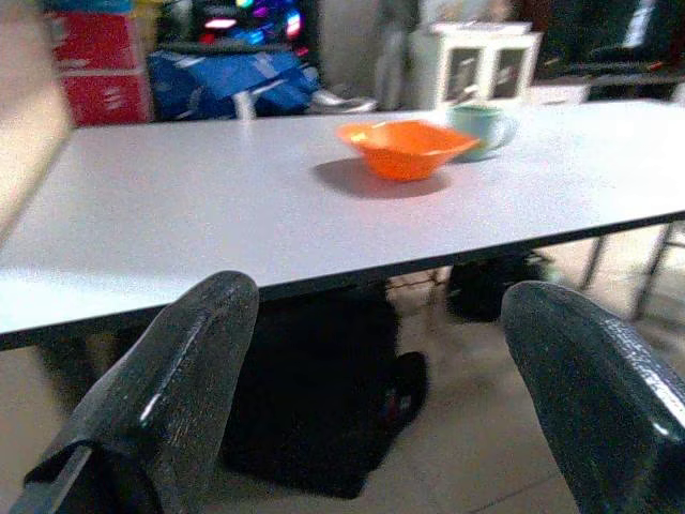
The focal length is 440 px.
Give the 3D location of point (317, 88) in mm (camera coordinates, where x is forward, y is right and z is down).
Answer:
(1125, -77, -438)

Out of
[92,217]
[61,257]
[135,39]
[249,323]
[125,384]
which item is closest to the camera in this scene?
[125,384]

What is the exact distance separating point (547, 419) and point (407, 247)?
343 millimetres

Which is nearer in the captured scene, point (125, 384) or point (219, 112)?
point (125, 384)

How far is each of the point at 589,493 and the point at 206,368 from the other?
0.219ft

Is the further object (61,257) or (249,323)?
(61,257)

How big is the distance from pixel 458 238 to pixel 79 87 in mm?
850

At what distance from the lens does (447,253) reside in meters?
0.415

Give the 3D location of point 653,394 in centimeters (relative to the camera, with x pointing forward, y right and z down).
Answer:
(6.1, 4.3, 1.9)

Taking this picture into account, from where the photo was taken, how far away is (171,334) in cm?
7.0

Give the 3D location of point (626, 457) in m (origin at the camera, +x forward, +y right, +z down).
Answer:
(0.063, 0.041, 0.029)

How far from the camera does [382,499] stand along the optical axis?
36.39 inches

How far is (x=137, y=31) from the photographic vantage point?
90.0 cm

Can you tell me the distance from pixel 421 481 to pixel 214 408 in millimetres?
1024

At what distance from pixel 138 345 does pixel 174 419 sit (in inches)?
0.57

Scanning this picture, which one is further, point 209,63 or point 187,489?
point 209,63

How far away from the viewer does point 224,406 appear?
82 mm

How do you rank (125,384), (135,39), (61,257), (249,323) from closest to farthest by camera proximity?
(125,384)
(249,323)
(61,257)
(135,39)

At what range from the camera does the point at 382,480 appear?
0.966m

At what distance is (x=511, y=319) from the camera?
0.098m

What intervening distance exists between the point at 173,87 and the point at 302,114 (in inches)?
11.94

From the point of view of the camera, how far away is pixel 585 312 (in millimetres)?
78

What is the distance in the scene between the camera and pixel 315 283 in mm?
370
